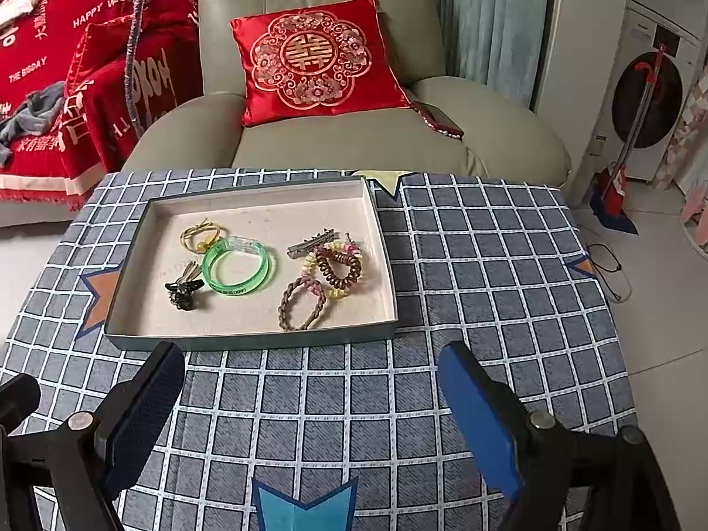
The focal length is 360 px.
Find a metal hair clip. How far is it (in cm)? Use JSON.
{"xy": [297, 250], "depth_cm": 39.9}
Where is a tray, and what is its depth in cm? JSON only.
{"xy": [278, 216], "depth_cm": 45.2}
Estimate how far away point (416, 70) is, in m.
0.97
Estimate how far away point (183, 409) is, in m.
0.30
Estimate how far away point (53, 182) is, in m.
0.94
